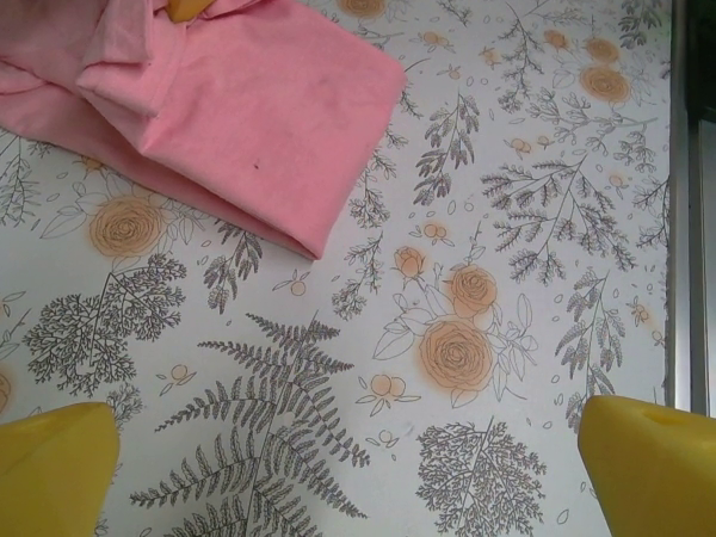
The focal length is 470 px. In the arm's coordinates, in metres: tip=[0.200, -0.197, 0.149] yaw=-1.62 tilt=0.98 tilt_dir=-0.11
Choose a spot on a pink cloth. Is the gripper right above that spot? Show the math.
Pink cloth: pixel (247, 112)
Going straight down, the gripper lands at: (323, 476)
Offset right in the picture ≈ -0.045 m
Offset up in the picture ≈ 0.182 m
Picture right, in the arm's axes = (cos(yaw), sin(yaw)) = (cos(-1.62), sin(-1.62)) = (-0.049, -0.999)
Picture up, in the arm's axes = (-sin(yaw), cos(yaw)) = (0.999, -0.049)
Move = offset right * picture right + offset up * picture up = -0.045 * (-0.049, -0.999) + 0.182 * (0.999, -0.049) = (0.184, 0.036) m
New position = tip + move = (0.200, -0.197) + (0.184, 0.036) = (0.384, -0.161) m
Distance to move = sqrt(0.184^2 + 0.036^2) = 0.187 m
Lined up (within 0.02 m)? 0.187 >= 0.02, so no
